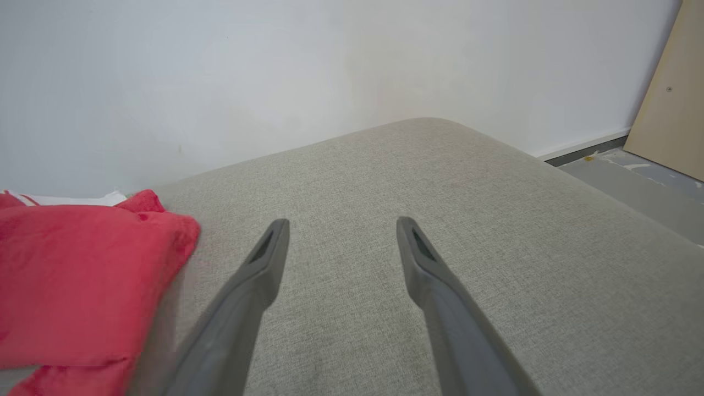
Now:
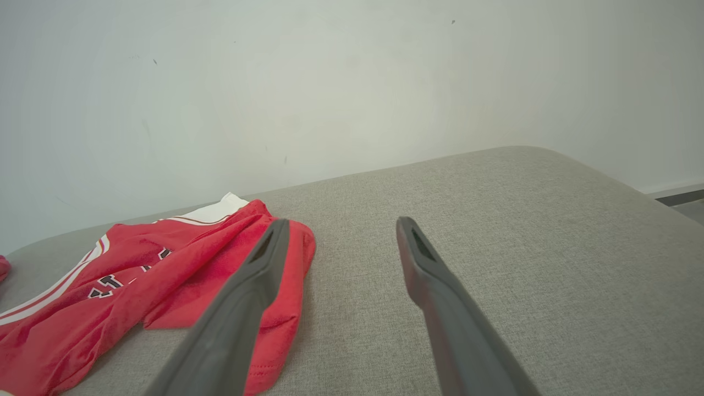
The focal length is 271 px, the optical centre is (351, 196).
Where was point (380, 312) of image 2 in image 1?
hidden
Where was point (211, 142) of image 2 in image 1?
[80, 135]
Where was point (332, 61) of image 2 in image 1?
[217, 32]
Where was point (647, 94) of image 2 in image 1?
[533, 64]
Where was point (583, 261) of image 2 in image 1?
[460, 224]
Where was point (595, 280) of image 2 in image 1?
[470, 241]
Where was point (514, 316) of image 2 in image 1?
[388, 290]
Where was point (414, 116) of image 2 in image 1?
[319, 93]
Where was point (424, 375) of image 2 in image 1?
[287, 375]
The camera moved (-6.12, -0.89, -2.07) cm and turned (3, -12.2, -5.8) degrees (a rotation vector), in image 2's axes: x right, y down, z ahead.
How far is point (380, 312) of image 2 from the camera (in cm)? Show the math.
Same point in image 1: hidden, so can't triangulate
Depth ~ 21.2 cm
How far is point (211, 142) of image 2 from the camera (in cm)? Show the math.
Same point in image 1: (80, 135)
Lens distortion: too large to triangulate
Depth ~ 57.8 cm
